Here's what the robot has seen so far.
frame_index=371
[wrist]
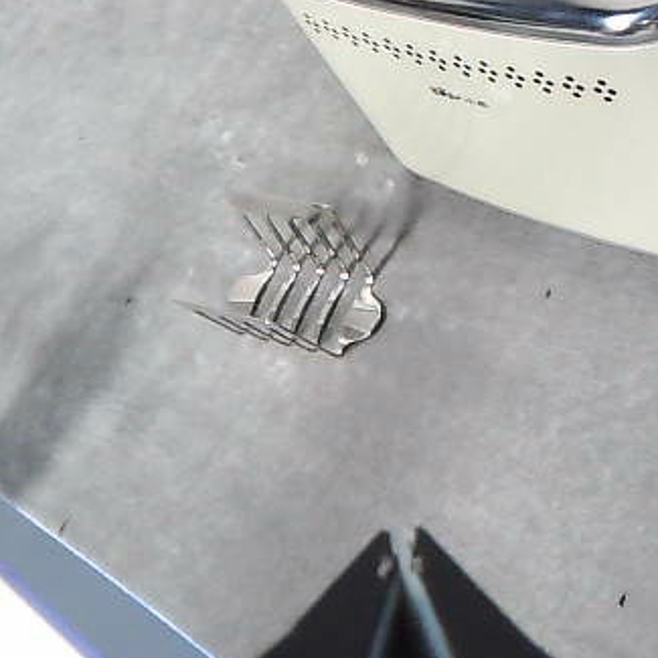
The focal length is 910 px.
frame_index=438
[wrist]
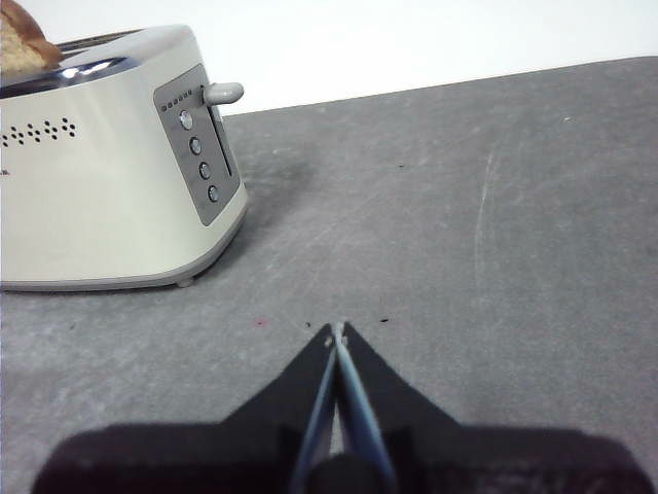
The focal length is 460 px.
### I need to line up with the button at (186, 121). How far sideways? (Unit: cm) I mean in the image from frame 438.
left: 11.2

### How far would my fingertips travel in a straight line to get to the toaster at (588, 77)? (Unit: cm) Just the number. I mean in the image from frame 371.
25.9

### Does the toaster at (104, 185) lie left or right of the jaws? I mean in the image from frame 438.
left

